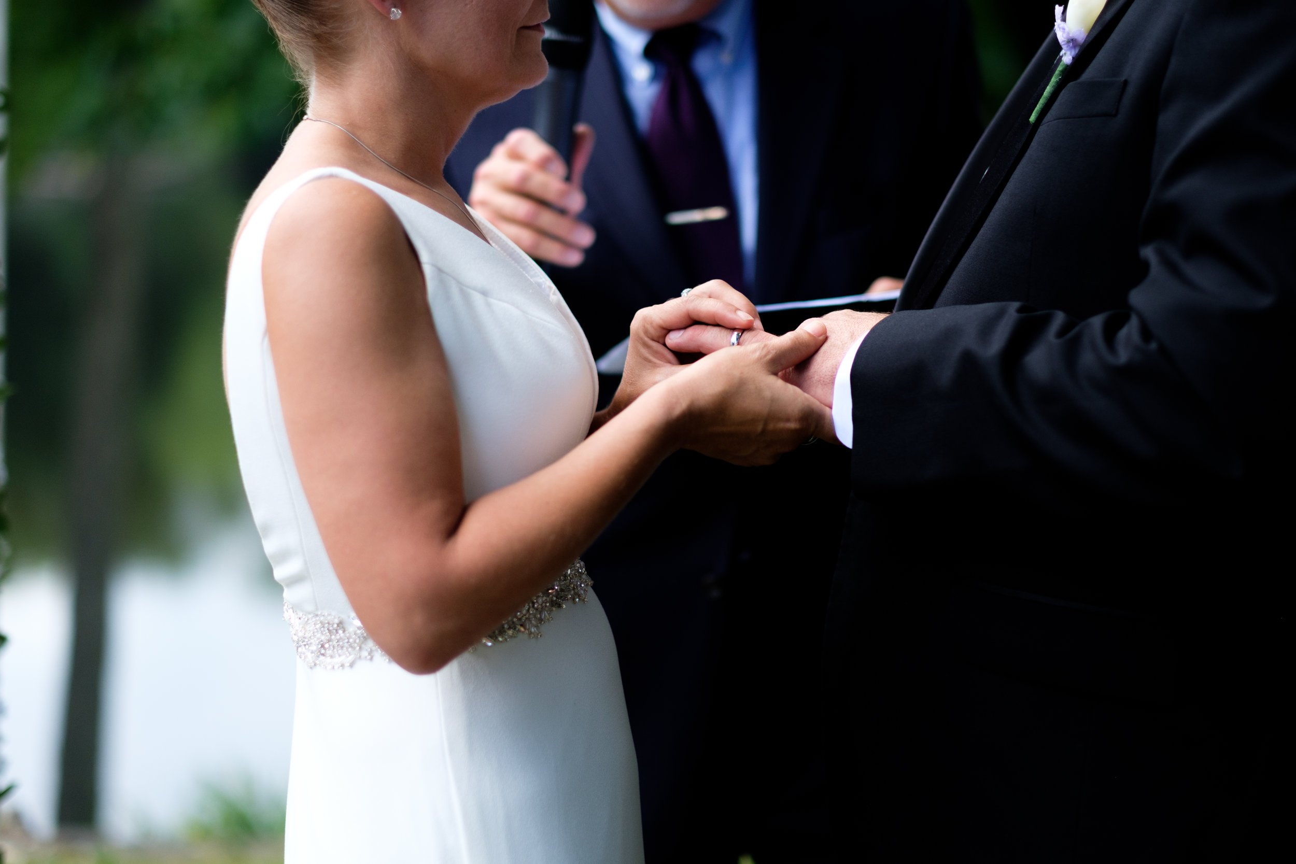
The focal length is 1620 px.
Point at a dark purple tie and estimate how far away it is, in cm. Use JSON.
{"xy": [691, 165], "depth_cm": 163.1}
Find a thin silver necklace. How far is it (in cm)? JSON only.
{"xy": [403, 174], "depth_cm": 115.0}
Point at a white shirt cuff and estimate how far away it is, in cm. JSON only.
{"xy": [844, 397], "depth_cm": 119.5}
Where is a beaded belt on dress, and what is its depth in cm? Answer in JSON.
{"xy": [356, 642], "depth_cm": 112.5}
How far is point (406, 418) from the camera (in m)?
1.016
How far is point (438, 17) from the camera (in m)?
1.129
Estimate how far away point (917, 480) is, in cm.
113.3
